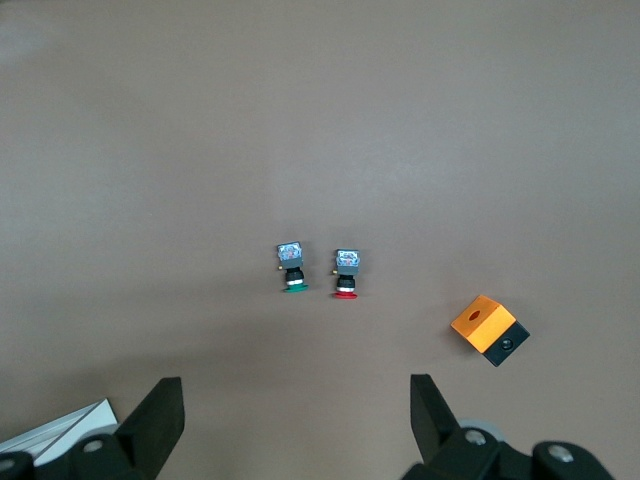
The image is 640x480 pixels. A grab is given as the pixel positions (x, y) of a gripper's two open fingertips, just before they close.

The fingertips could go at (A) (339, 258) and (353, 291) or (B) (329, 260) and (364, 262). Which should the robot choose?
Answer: B

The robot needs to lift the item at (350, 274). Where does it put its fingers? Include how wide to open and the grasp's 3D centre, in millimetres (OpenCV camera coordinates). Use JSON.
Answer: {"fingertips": [[330, 272], [363, 272]], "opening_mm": 53, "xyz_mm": [39, 50, 630]}

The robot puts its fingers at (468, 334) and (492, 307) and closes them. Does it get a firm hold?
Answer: No

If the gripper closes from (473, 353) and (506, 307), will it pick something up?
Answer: Yes

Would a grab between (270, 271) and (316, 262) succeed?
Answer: Yes

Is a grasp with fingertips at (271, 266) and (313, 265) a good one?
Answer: Yes

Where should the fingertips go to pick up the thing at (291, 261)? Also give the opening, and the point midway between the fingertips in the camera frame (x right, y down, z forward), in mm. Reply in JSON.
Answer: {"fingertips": [[277, 269], [310, 263]], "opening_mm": 54, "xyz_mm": [-46, 40, 629]}

